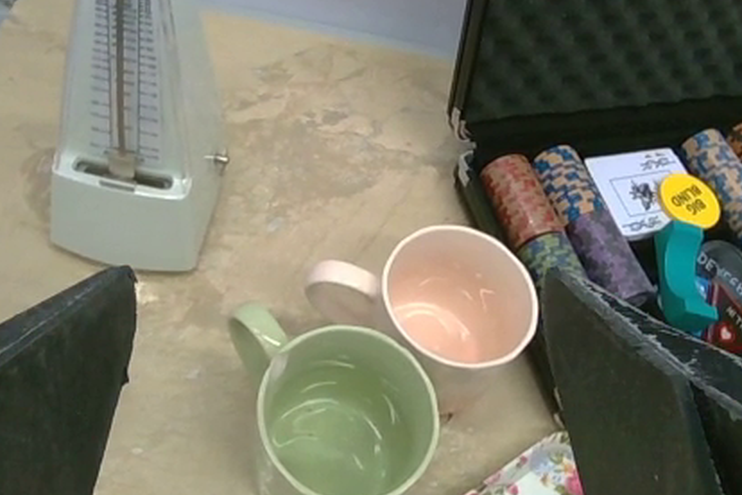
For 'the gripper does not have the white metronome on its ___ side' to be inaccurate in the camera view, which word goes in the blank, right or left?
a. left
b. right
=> a
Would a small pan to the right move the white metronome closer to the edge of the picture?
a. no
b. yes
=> b
